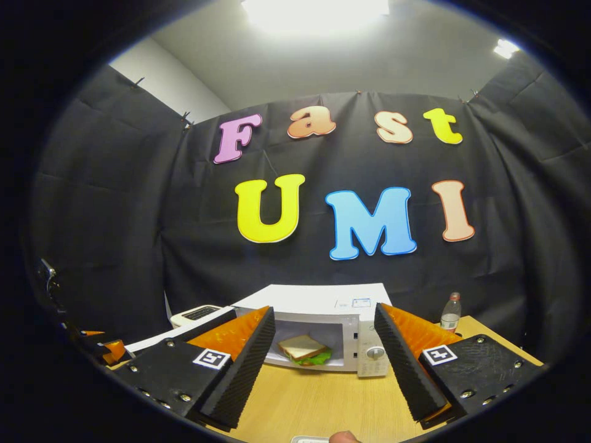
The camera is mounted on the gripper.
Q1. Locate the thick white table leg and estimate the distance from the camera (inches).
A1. I can't answer that: there isn't a thick white table leg in the photo.

Q2. Find a sandwich and give the pixel.
A2. (302, 349)

